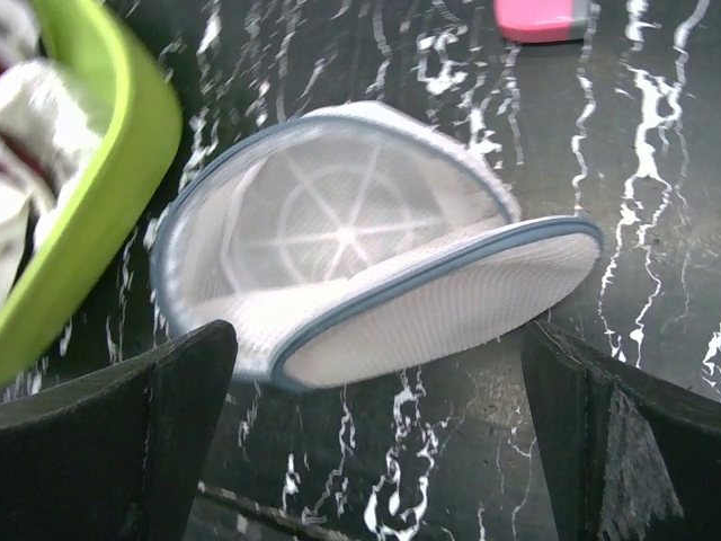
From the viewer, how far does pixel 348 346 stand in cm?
21.3

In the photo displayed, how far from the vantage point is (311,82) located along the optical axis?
0.35 m

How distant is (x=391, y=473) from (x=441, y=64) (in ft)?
0.89

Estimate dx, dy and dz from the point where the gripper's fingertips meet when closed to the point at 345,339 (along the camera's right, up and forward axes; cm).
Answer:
(-1.1, -1.0, 5.6)

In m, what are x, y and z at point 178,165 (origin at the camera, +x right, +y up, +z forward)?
(-0.141, 0.082, 0.395)

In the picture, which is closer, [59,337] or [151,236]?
[151,236]

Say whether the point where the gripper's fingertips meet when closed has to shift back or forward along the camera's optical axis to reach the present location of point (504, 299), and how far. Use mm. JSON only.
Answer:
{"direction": "forward", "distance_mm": 61}

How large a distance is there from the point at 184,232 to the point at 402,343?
106 mm

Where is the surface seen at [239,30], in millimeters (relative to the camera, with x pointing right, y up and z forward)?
(-90, 179, 375)

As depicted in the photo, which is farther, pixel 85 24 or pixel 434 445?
pixel 85 24

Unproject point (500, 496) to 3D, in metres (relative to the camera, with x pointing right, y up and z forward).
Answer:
(0.088, -0.141, 0.296)

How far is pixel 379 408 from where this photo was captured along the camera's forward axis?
12.91 inches

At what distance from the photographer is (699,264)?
255 mm

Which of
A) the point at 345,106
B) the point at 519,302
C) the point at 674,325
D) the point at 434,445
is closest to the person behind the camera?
the point at 519,302

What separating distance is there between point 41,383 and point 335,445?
286 mm

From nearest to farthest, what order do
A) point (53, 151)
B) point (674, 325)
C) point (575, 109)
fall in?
1. point (674, 325)
2. point (575, 109)
3. point (53, 151)

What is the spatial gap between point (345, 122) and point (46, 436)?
0.499ft

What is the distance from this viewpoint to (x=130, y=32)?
417mm

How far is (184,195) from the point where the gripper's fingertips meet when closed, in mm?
106

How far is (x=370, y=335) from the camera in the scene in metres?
0.21

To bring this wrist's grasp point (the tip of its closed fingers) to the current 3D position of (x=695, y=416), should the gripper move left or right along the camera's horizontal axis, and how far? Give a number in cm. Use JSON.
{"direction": "right", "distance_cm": 4.6}

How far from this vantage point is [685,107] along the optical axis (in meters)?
0.26

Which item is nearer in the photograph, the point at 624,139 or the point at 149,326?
the point at 624,139

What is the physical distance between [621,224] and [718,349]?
8.6 cm

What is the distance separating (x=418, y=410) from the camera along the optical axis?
317 millimetres

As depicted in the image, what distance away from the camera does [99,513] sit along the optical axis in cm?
8.4

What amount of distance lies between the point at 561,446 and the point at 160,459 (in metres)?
0.09
